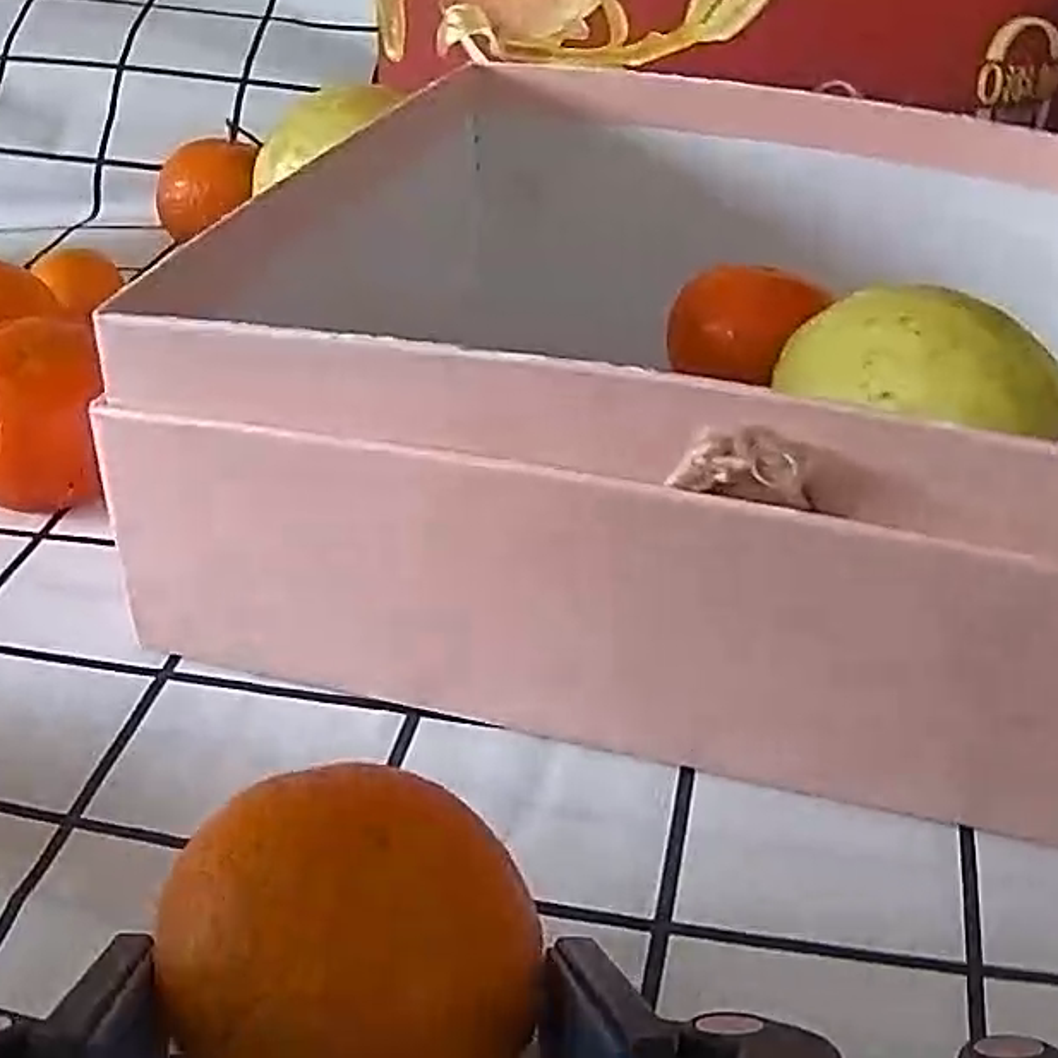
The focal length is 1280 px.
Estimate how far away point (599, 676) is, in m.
0.202
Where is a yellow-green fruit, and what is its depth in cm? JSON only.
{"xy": [938, 355], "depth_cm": 20.3}
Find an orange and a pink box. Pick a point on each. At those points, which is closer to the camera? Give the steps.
Orange: pixel (348, 935), depth ~ 12.2 cm
Pink box: pixel (396, 424), depth ~ 19.0 cm
Depths: 12.2 < 19.0
Answer: orange
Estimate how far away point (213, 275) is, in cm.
23.1
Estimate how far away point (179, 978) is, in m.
0.127
